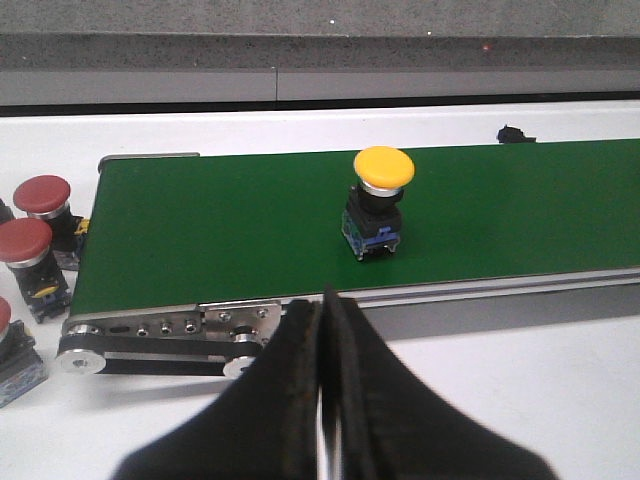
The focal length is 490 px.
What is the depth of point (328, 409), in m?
0.107
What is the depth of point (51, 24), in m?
0.494
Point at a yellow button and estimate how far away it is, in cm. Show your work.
Location: (385, 167)
Edges: (354, 167), (414, 167)
Apparent size = 414 - 354 = 60 px
Real size ~ 3.7 cm
Depth = focal length * real size / apparent size = 490 * 3.7 / 60 = 30.2 cm
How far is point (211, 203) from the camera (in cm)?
37.5
